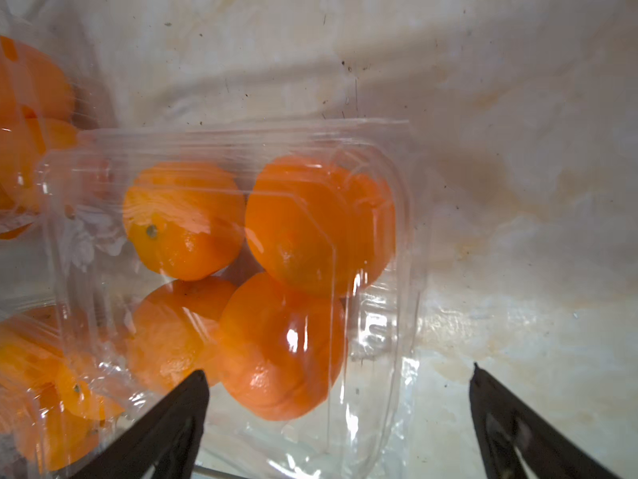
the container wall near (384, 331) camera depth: 0.180 m.
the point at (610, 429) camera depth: 0.137 m.
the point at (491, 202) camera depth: 0.144 m.
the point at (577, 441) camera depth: 0.144 m.
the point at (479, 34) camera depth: 0.135 m.
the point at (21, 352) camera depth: 0.245 m.
